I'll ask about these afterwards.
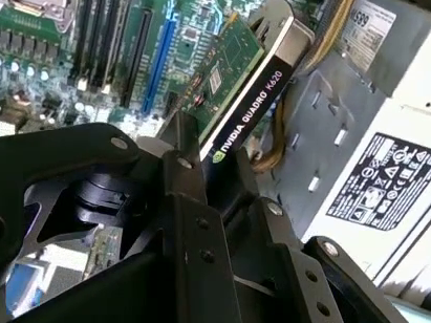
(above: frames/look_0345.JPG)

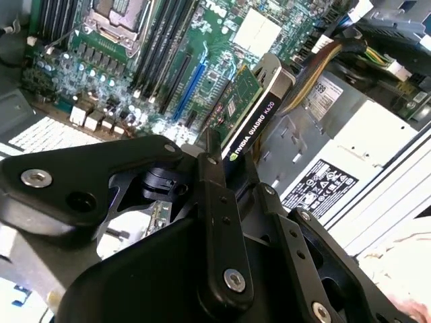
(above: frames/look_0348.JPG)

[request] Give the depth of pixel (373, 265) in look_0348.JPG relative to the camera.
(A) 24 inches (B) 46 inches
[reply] A
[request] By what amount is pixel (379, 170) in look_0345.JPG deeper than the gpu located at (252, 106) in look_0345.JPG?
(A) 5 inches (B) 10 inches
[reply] A
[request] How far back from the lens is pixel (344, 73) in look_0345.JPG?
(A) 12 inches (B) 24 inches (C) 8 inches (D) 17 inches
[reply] A
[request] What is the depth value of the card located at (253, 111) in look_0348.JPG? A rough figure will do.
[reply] 5 inches
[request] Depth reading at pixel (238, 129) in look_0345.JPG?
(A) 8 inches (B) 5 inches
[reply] B
